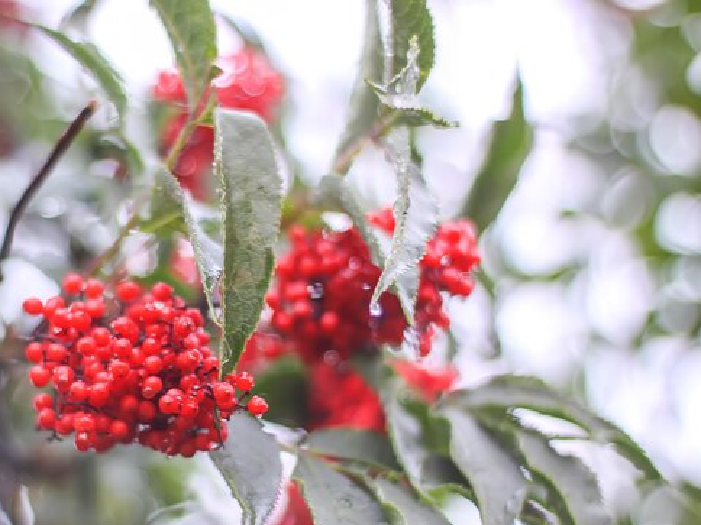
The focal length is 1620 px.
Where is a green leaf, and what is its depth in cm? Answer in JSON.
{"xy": [245, 223], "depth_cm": 35.6}
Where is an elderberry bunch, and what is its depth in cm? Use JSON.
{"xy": [131, 369], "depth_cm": 38.6}
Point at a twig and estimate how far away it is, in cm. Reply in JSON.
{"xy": [13, 224], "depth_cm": 43.6}
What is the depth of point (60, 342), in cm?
40.8
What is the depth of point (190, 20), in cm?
40.1
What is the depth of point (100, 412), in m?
0.392
